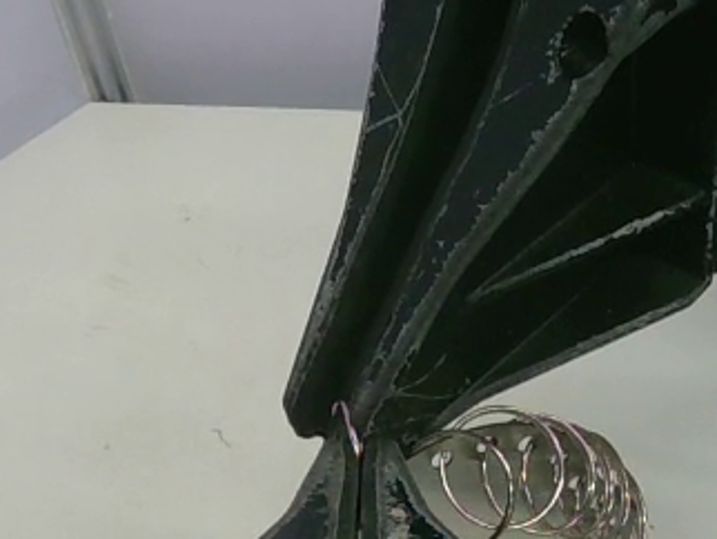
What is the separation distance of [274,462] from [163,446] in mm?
60

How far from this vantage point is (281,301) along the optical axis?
503 mm

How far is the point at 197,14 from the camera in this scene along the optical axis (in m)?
0.816

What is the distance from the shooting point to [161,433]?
422 mm

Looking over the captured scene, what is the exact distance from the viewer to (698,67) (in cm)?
13.3

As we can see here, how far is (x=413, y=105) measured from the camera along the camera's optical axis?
14.1 centimetres

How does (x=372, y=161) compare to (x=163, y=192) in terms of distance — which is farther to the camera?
(x=163, y=192)

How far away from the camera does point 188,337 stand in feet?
1.604

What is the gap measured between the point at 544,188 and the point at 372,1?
0.629m

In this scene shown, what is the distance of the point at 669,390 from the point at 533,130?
0.975 feet

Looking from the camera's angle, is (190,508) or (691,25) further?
(190,508)

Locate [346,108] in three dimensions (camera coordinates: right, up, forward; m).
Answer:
(-0.011, 0.145, 0.806)

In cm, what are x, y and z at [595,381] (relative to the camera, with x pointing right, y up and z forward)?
(11.1, -5.3, 40.3)

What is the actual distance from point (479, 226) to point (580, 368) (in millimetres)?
300

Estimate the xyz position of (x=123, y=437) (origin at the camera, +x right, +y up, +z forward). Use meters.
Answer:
(-0.115, -0.083, 0.424)

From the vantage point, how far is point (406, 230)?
0.490 ft

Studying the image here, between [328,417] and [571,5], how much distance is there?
0.080 metres

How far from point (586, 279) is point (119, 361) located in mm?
365

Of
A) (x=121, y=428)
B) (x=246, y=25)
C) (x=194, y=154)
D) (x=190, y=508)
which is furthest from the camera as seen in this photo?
(x=246, y=25)

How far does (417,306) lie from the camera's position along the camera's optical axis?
13.8 centimetres

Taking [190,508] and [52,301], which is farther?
[52,301]

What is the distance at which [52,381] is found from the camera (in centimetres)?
47.4

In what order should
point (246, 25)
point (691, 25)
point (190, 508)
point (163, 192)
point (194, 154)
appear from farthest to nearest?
point (246, 25) → point (194, 154) → point (163, 192) → point (190, 508) → point (691, 25)
